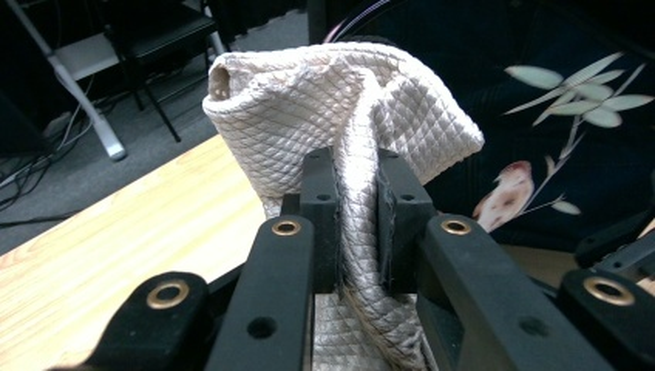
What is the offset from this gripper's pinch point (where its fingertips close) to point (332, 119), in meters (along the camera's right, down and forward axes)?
(-0.003, -0.018, 0.006)

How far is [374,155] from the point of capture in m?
0.103

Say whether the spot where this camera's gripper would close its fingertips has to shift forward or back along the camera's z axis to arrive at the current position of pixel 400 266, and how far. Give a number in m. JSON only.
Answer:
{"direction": "back", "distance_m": 0.022}

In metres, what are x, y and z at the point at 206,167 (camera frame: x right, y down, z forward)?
(-0.155, -0.023, 0.428)

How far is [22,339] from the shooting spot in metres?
0.296

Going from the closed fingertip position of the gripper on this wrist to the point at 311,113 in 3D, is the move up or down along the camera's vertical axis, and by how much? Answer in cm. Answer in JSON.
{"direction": "up", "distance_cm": 1.9}

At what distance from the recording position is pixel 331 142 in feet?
0.382

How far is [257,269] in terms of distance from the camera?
0.062 m

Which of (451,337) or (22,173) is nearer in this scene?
(451,337)

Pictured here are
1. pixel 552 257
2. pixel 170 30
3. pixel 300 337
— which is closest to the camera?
pixel 300 337

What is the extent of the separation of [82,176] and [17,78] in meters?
0.560

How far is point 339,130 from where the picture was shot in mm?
114

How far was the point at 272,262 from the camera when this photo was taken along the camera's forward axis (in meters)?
0.064

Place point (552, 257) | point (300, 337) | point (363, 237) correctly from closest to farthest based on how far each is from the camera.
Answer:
point (300, 337) → point (363, 237) → point (552, 257)

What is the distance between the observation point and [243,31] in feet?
7.225

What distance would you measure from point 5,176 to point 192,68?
104.0 cm

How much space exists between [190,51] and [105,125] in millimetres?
651

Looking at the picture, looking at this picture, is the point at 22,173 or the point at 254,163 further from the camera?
the point at 22,173

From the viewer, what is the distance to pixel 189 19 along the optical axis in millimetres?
1455

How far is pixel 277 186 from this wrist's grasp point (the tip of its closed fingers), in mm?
24

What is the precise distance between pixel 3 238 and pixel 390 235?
66.85 inches

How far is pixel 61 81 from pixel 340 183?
192.0 centimetres

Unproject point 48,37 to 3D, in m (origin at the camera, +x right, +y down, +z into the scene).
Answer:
(-1.246, -0.660, 1.488)

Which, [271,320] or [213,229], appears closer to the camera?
[271,320]

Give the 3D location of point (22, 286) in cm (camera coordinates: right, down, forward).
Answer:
(-30.6, 10.1, 33.4)

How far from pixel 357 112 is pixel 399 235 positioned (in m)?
0.044

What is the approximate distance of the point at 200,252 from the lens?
0.339 m
